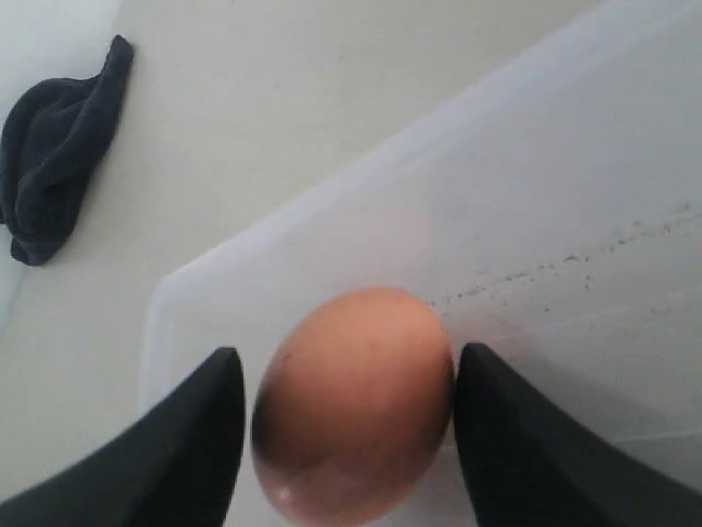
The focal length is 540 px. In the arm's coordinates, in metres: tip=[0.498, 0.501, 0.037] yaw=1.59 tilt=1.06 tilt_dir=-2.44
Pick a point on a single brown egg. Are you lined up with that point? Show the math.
Single brown egg: at (353, 401)
Where the gripper would land if lowered vertically: (346, 383)
Gap right in the picture ≈ 0.016 m
Gap up in the picture ≈ -0.006 m
Picture right, in the arm's axes = (cos(yaw), sin(yaw)) = (cos(1.59), sin(1.59)) = (-0.019, 1.000)
Picture up, in the arm's axes = (-sin(yaw), cos(yaw)) = (-1.000, -0.019)
Move = gap right × picture right + gap up × picture up = 0.016 × (-0.019, 1.000) + (-0.006) × (-1.000, -0.019) = (0.006, 0.016) m
Target = tip + move = (0.498, 0.501) + (0.006, 0.016) = (0.504, 0.517) m
Distance to move = √(0.006² + 0.016²) = 0.017 m
Lined up (within 0.02 m)? 0.017 < 0.02, so yes
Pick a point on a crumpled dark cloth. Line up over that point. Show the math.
Crumpled dark cloth: at (55, 154)
Where the gripper would land if lowered vertically: (346, 383)
Gap right in the picture ≈ -0.319 m
Gap up in the picture ≈ 0.195 m
Picture right, in the arm's axes = (cos(yaw), sin(yaw)) = (cos(1.59), sin(1.59)) = (-0.019, 1.000)
Picture up, in the arm's axes = (-sin(yaw), cos(yaw)) = (-1.000, -0.019)
Move = gap right × picture right + gap up × picture up = -0.319 × (-0.019, 1.000) + 0.195 × (-1.000, -0.019) = (-0.189, -0.323) m
Target = tip + move = (0.498, 0.501) + (-0.189, -0.323) = (0.309, 0.178) m
Distance to move = √((-0.189)² + (-0.323)²) = 0.374 m
Lined up before the move (within 0.02 m)? 0.374 ≥ 0.02, so no
